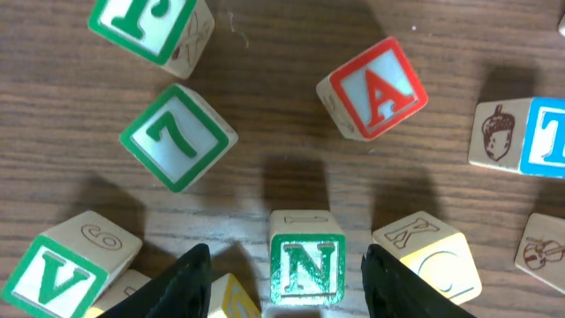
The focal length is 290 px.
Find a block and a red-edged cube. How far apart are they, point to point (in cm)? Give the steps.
Block: pixel (179, 137), depth: about 10.4 cm
Red-edged cube: pixel (372, 92), depth: about 10.7 cm
Offset in the image plane: about 7.3 cm
Depth offset = 10.7 - 10.4 = 0.3 cm
Distance = sqrt(offset in the image plane^2 + depth offset^2) = sqrt(7.3^2 + 0.3^2) = 7.3 cm
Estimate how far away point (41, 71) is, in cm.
12.7
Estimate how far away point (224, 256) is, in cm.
14.2
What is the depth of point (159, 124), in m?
0.103
